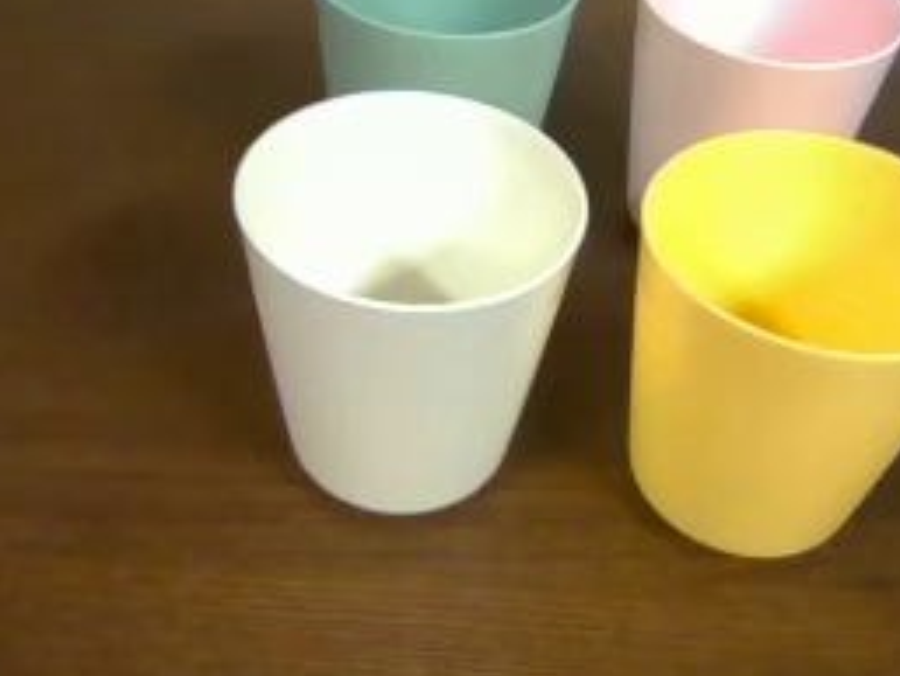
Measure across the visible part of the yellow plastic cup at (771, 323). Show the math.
Actual size: about 10.2 cm
Edge pixels: (645, 497), (892, 156)
Size in the image = sqrt((892 - 645)^2 + (497 - 156)^2) = 421 px
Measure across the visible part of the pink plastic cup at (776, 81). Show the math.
Actual size: about 7.0 cm
Edge pixels: (633, 73), (882, 87)
Size in the image = sqrt((882 - 633)^2 + (87 - 73)^2) = 249 px
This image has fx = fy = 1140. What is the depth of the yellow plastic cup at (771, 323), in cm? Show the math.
Depth = focal length * actual size / size in the image = 1140 * 10.2 / 421 = 27.6 cm
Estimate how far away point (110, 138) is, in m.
0.409
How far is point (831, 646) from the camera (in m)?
0.265
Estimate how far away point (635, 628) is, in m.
0.267
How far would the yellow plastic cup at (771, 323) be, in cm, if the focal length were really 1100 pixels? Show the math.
Depth = focal length * actual size / size in the image = 1100 * 10.2 / 421 = 26.7 cm
